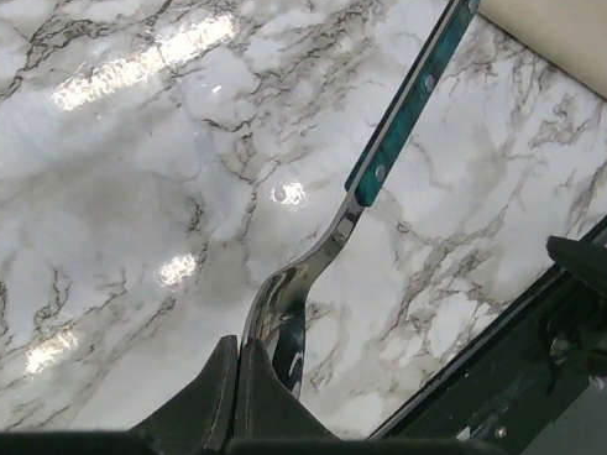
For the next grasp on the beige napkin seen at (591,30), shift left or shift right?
Right.
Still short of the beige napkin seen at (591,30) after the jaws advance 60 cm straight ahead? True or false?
False.
